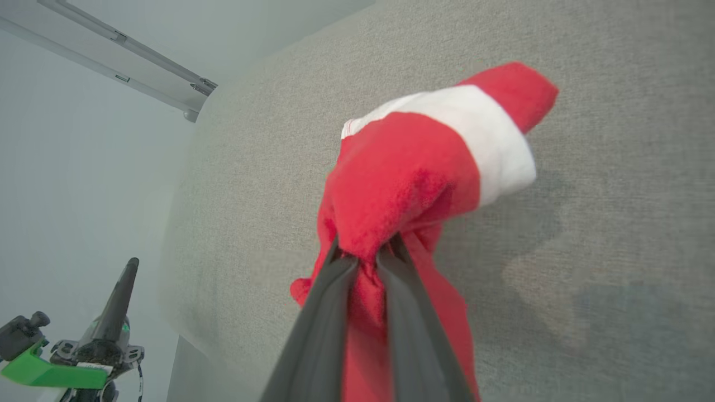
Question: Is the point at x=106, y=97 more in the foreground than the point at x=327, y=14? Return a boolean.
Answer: false

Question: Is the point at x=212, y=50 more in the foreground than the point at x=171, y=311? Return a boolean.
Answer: false

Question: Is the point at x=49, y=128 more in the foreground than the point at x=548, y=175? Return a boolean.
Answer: false

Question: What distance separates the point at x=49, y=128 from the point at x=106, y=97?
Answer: 6.9 inches

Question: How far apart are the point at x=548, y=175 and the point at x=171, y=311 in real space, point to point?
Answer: 22.7 inches

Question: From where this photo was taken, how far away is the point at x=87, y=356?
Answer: 11.1 inches

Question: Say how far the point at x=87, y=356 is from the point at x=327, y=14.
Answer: 30.3 inches

